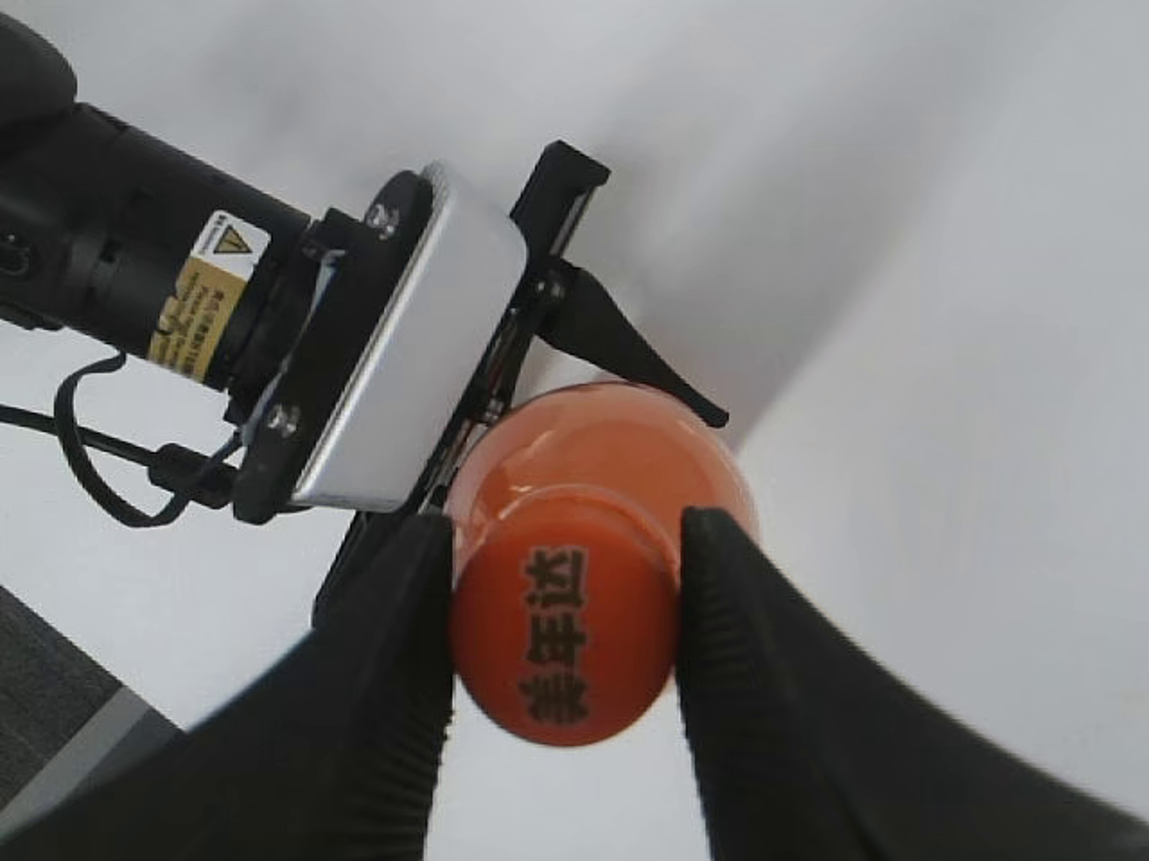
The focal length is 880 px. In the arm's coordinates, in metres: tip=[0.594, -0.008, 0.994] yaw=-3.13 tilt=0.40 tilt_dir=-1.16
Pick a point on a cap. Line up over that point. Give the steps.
Cap: at (566, 628)
Where the gripper would land: (569, 582)
Offset right in the image ≈ 0.002 m
Offset up in the image ≈ -0.003 m
Image right, in the arm's axes = (cos(yaw), sin(yaw)) = (cos(-3.13), sin(-3.13)) = (-1.000, -0.012)
Image up, in the arm's axes = (-sin(yaw), cos(yaw)) = (0.012, -1.000)
Move = offset right × image right + offset up × image up = 0.002 × (-1.000, -0.012) + (-0.003) × (0.012, -1.000) = (-0.002, 0.003) m
New position = tip + move = (0.594, -0.008) + (-0.002, 0.003) = (0.592, -0.005) m
Distance to move = √((-0.002)² + 0.003²) = 0.004 m
Lined up to begin with (within 0.02 m)? 0.004 < 0.02, so yes
